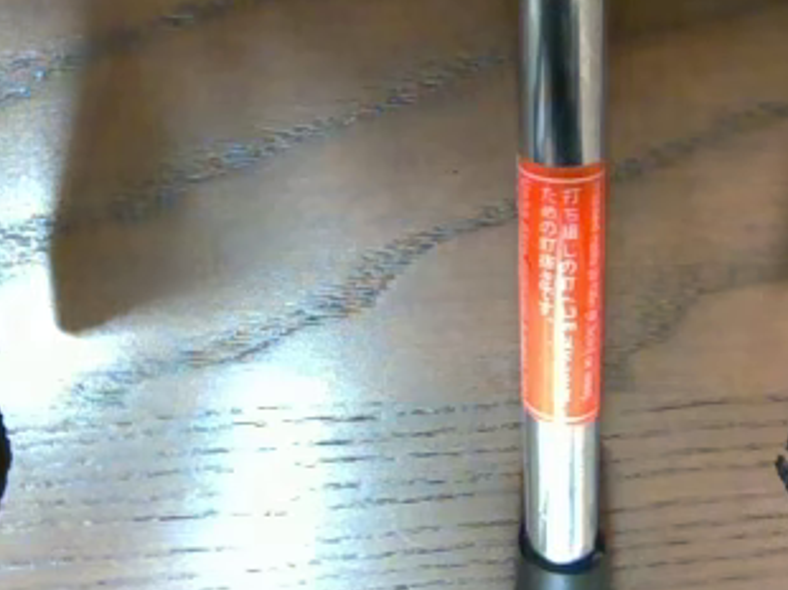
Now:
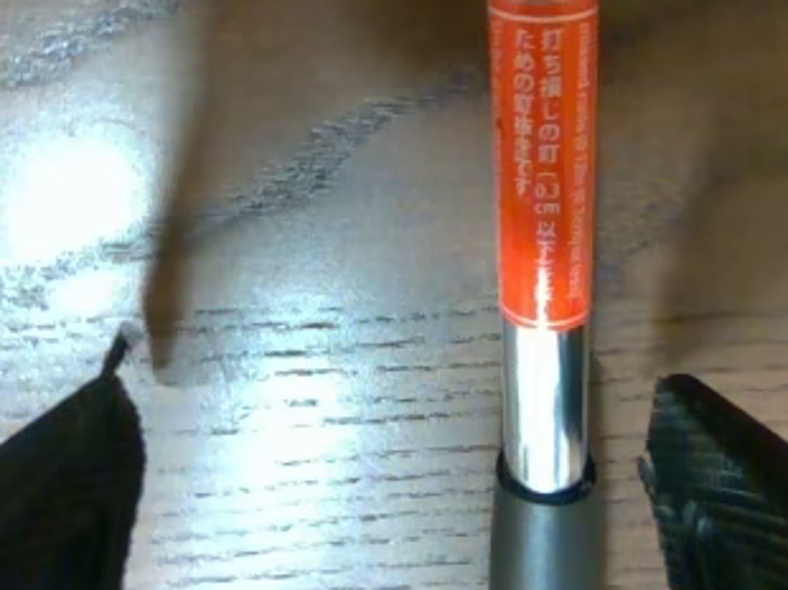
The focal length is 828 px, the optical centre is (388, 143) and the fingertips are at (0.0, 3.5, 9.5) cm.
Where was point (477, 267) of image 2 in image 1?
[499, 367]
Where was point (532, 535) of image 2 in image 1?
out of view
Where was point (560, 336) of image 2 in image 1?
[575, 429]
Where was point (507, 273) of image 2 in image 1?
[529, 377]
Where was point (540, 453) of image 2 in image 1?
[557, 527]
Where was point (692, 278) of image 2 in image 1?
[680, 373]
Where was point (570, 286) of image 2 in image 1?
[584, 388]
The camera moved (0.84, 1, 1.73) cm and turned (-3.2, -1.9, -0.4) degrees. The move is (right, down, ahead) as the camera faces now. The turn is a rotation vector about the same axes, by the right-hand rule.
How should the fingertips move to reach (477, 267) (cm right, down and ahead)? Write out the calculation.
In image 1: (499, 367)
Lens distortion: small
Without the rotation = (499, 367) rotated by (3.2, 1.9, 0.4) degrees = (524, 320)
Parallax in y = 320 - 267 = 53 px
Pixels from centre = 320 - 143 = 177 px
Depth = (focal length * move down - pixels from centre * move ahead) / parallax = (828 * 1 - 177 * 1.73) / 53 = (828 - 306.21) / 53 = 521.79 / 53 = 9.8 cm
Right of the camera = (x - centre x) * depth / focal length = (477 - 388) * 9.8 / 828 = 1.1 cm
Down from the camera = (y - centre y) * depth / focal length = (267 - 143) * 9.8 / 828 = 1.5 cm
Offset = (right, down, depth) - fingertips = (1.1, 1.5, 9.8) - (0.0, 3.5, 9.5) = (1.1, -2.0, 0.3) cm
Between the fingers? maybe
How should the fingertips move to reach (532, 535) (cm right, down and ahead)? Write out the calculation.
In image 1: out of view, so can't triangulate
Estimated depth ~ 10.0 cm
Right of the camera = (x - centre x) * depth / focal length = (532 - 388) * 10.0 / 828 = 1.7 cm
Down from the camera = (y - centre y) * depth / focal length = (535 - 143) * 10.0 / 828 = 4.7 cm
Offset = (right, down, depth) - fingertips = (1.7, 4.7, 10.0) - (0.0, 3.5, 9.5) = (1.7, 1.2, 0.5) cm
Between the fingers? maybe
